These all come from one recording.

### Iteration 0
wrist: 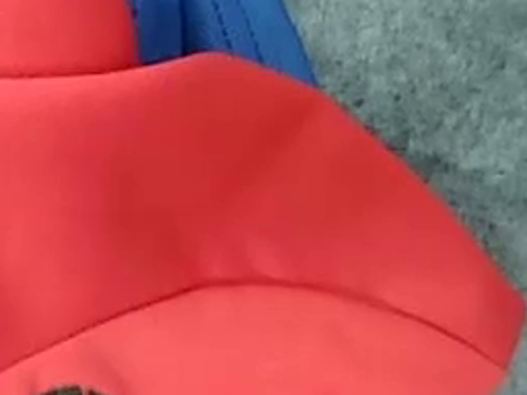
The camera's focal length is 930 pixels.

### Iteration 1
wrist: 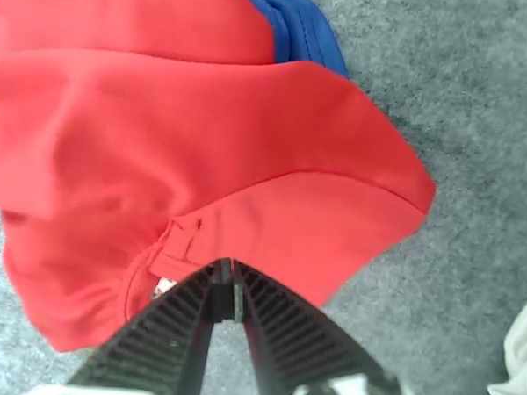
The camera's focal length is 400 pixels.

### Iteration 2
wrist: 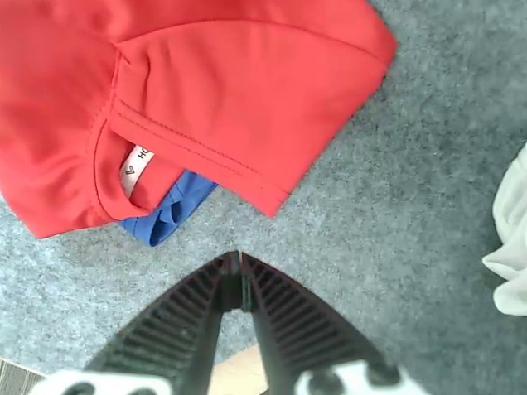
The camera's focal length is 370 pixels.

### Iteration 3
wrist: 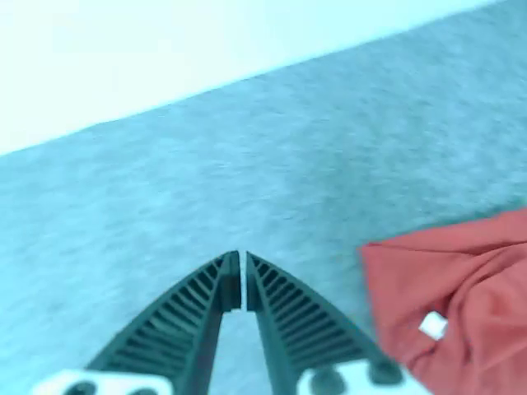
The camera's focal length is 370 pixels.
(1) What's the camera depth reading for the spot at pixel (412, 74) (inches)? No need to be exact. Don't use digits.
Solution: Fifteen inches
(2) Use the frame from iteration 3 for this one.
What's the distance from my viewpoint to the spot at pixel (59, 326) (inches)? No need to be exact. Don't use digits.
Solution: Fourteen inches
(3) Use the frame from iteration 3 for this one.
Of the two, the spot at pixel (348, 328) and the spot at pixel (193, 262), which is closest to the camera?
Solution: The spot at pixel (348, 328)
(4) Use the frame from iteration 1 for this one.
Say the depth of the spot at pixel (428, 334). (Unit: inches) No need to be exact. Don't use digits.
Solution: Nine inches
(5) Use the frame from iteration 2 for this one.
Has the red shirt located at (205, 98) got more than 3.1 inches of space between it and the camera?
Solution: Yes
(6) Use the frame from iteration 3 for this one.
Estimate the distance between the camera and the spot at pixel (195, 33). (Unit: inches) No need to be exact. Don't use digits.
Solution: Fifteen inches
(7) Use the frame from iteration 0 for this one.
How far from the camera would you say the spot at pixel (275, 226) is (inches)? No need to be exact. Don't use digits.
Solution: Eight inches
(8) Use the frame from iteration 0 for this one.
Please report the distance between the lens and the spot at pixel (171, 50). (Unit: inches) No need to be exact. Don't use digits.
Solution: Eight inches
